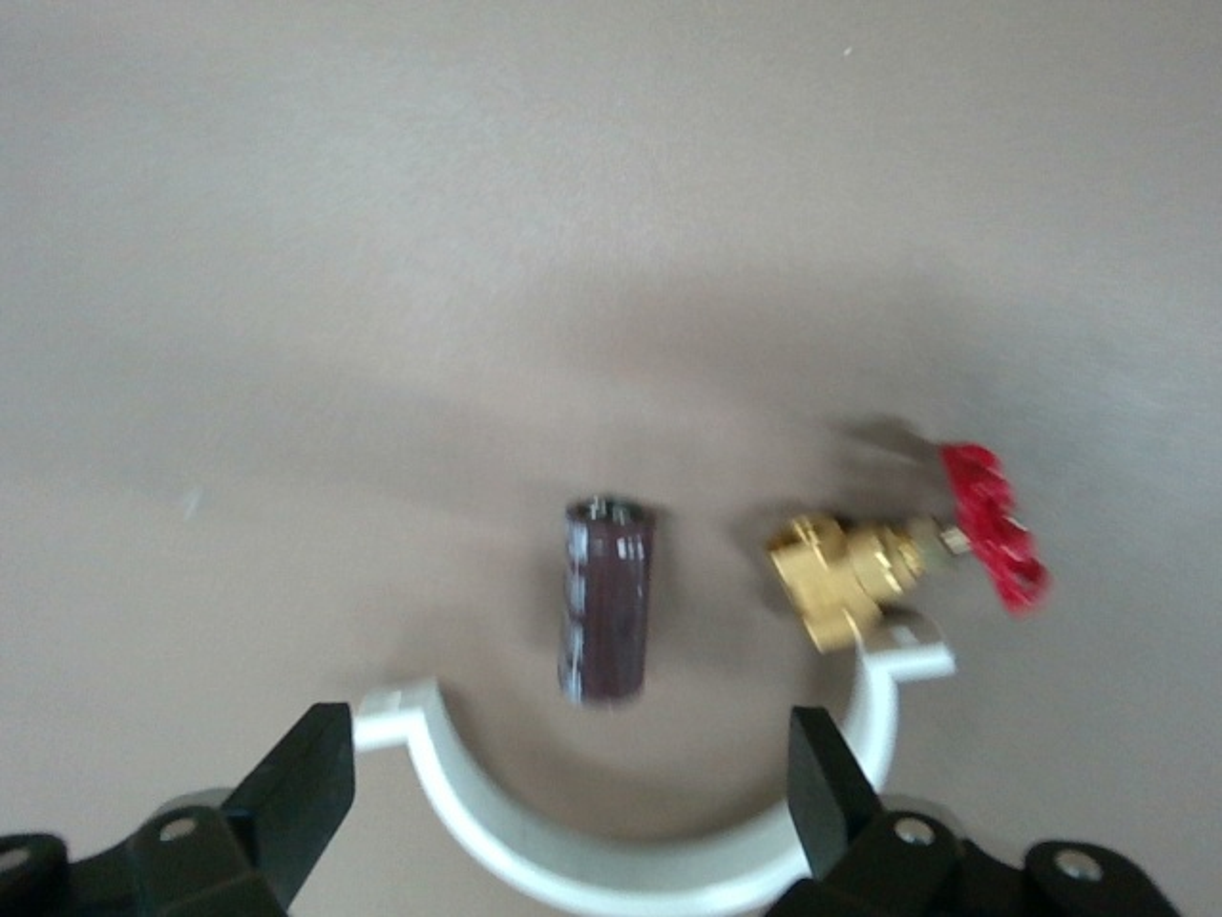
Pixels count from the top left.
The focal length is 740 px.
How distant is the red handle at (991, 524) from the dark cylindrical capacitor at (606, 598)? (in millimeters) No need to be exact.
Somewhere around 112 mm.
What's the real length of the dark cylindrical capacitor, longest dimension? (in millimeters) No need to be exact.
My estimate is 67 mm.
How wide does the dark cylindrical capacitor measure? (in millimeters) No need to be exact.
About 27 mm.
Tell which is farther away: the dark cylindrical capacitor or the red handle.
It would be the dark cylindrical capacitor.
